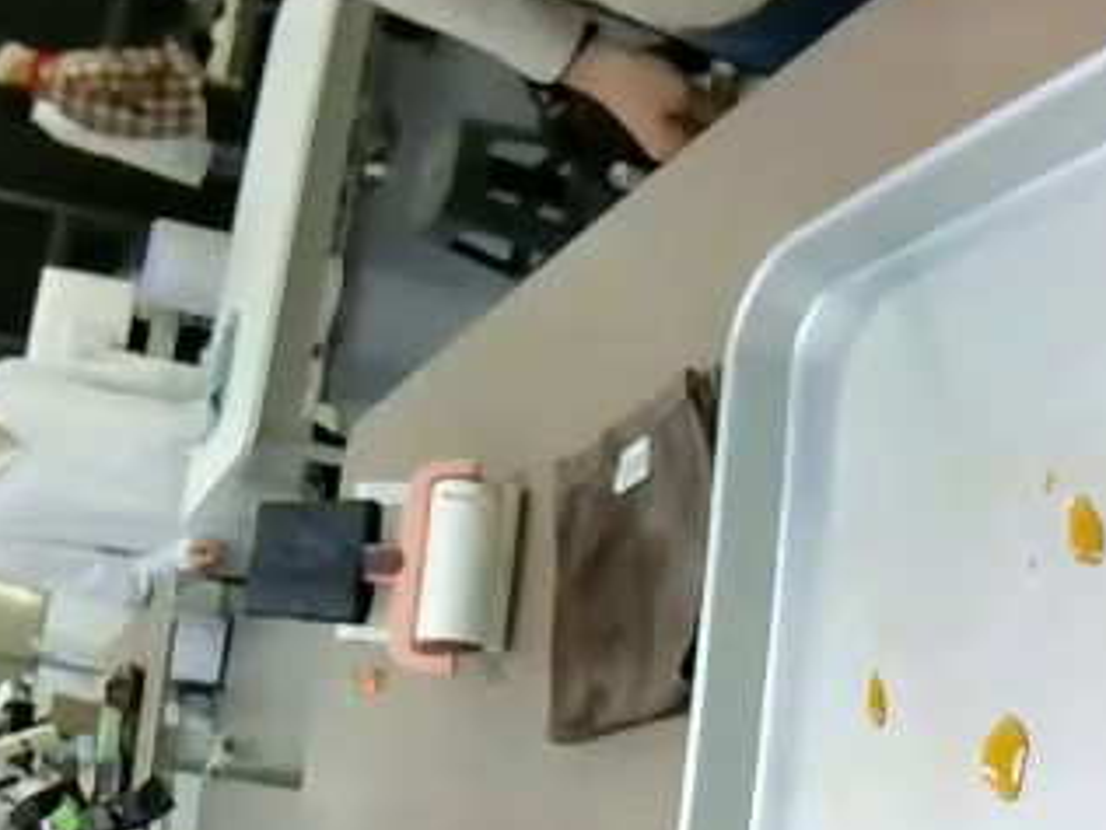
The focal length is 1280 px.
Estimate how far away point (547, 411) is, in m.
0.810
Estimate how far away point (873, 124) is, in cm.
51.7
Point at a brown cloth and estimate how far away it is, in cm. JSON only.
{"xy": [631, 548], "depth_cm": 64.1}
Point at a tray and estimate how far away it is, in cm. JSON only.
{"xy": [1072, 306], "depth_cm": 39.1}
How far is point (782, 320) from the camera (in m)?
0.540
